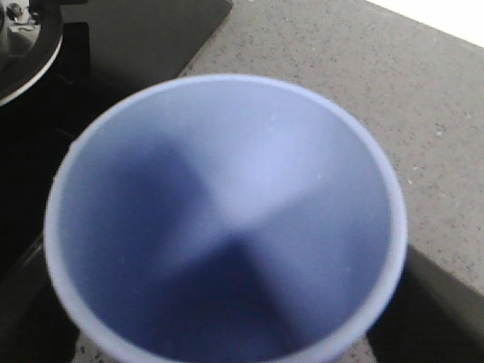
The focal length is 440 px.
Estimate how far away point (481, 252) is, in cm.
25.6
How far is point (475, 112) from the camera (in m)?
0.346
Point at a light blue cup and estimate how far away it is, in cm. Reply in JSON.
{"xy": [226, 227], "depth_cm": 14.8}
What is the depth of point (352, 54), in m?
0.361
